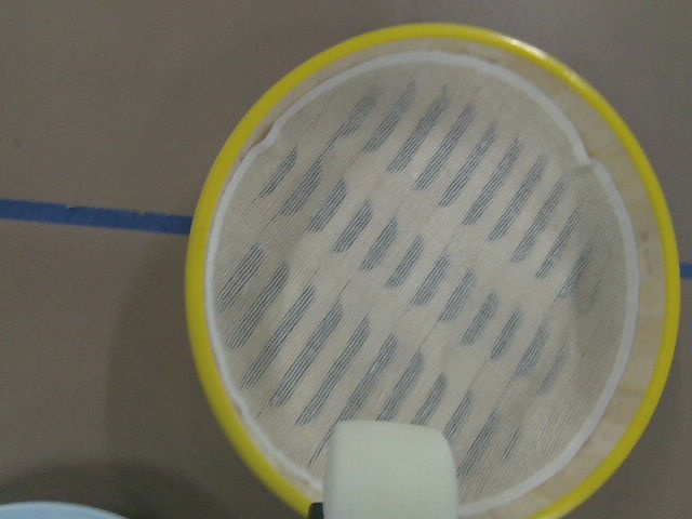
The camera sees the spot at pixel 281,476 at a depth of 197 millimetres.
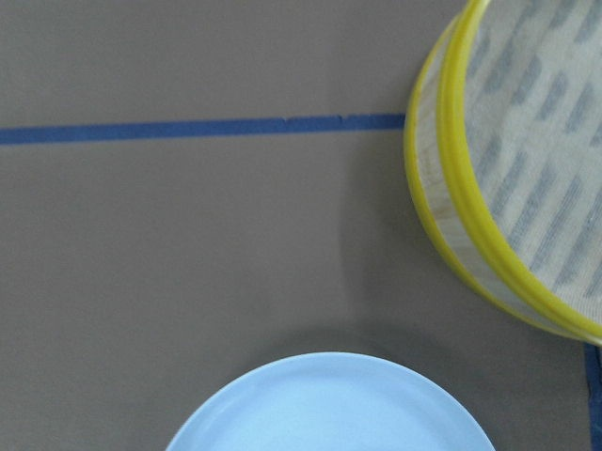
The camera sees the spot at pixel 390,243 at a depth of 246 millimetres.
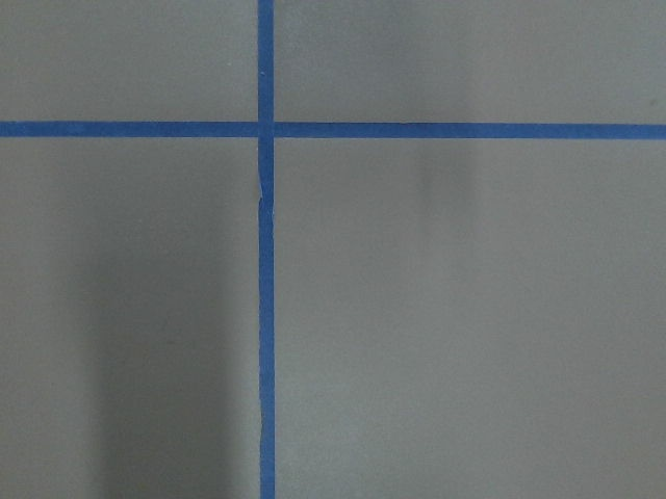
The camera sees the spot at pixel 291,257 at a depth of 331 millimetres.
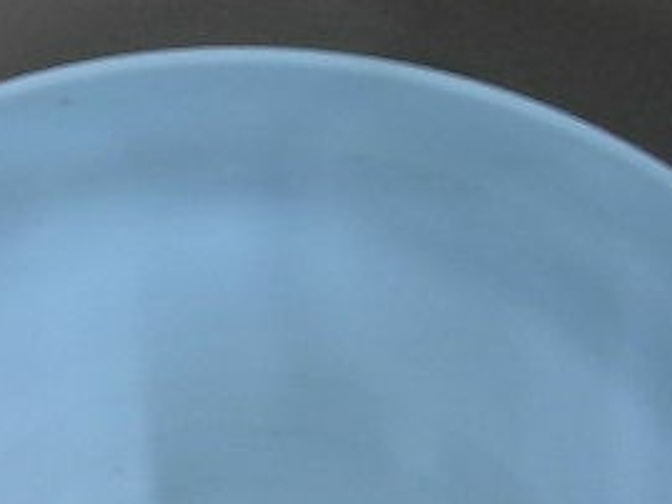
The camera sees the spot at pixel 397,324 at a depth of 153 millimetres.
